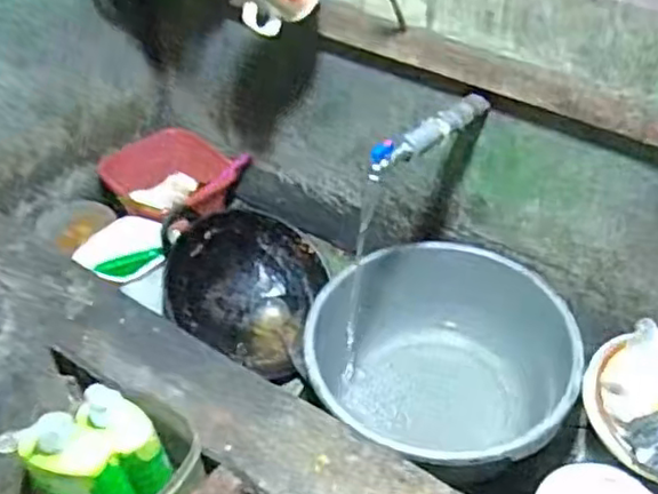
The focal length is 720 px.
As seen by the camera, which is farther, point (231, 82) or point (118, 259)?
point (231, 82)

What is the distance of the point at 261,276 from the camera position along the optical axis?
129.0cm

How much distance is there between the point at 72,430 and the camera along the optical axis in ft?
2.452

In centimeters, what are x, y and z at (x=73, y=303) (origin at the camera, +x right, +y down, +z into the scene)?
(-36.5, 8.2, 105.5)

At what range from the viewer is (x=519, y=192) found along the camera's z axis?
41.54 inches

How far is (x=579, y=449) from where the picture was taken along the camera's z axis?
109.2 cm

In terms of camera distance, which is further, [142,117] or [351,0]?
[142,117]

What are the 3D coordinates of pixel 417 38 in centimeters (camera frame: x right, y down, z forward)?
(12.4, -29.1, 100.7)

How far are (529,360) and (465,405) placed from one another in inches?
4.90

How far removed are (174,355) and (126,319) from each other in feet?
0.285

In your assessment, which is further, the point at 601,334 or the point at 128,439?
the point at 601,334

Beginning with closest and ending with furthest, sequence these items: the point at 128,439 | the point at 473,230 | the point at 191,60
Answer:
the point at 128,439 < the point at 473,230 < the point at 191,60

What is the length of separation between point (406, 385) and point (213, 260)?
1.295 ft

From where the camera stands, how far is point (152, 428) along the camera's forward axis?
794 millimetres

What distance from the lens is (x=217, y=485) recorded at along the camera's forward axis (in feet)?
2.678

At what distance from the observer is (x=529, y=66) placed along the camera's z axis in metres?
0.912

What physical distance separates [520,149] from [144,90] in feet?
2.588

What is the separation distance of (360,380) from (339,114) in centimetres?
43.6

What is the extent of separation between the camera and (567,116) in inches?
35.79

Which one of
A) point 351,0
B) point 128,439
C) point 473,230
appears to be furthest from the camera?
point 473,230

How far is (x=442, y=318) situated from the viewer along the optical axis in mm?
1172

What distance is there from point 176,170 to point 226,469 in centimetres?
80.5

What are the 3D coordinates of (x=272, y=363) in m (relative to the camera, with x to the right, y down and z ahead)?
(-0.096, 0.200, 1.242)
